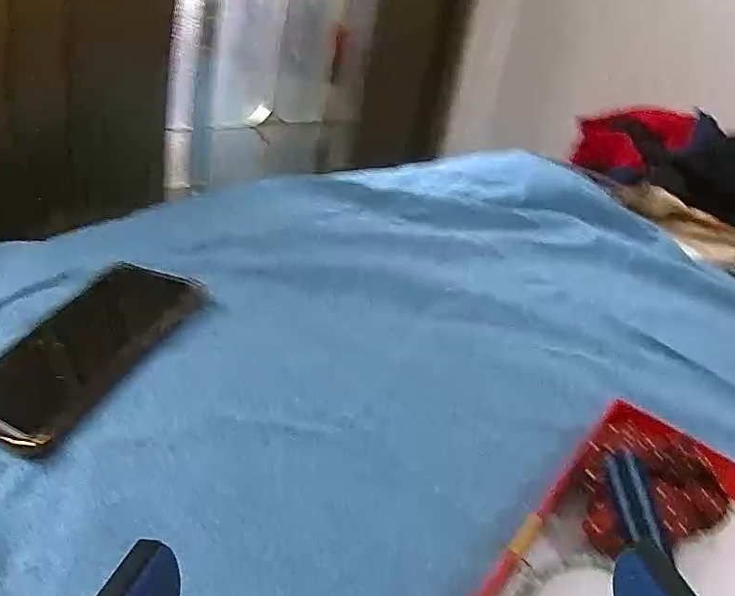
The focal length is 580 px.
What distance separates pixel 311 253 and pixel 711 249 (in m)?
0.48

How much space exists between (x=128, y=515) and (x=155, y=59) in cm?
68.7

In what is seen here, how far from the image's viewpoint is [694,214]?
0.64 metres

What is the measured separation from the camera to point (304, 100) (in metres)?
0.94

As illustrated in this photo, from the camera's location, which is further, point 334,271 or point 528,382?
point 334,271

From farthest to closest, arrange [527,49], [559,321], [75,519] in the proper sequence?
[527,49] → [559,321] → [75,519]

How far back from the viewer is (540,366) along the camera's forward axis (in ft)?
1.20

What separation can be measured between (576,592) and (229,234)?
364 millimetres

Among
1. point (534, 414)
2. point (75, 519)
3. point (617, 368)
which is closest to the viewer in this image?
point (75, 519)

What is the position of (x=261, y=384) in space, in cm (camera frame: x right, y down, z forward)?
(-5.7, 4.6, 30.4)

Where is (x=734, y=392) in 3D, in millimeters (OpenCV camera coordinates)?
(289, 65, 385)

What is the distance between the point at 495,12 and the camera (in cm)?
104.6

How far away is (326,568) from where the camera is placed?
211 millimetres

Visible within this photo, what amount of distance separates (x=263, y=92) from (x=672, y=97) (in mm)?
688

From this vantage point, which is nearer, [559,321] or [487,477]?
[487,477]

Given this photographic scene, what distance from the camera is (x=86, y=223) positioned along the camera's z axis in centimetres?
75.9

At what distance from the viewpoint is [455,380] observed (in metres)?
0.34

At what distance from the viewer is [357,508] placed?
0.792 ft

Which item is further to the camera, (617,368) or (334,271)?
(334,271)

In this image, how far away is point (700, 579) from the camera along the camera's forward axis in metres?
0.22

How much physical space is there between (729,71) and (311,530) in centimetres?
96.2

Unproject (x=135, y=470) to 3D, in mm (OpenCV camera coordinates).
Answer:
(-107, 75, 240)

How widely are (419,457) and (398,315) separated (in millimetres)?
132
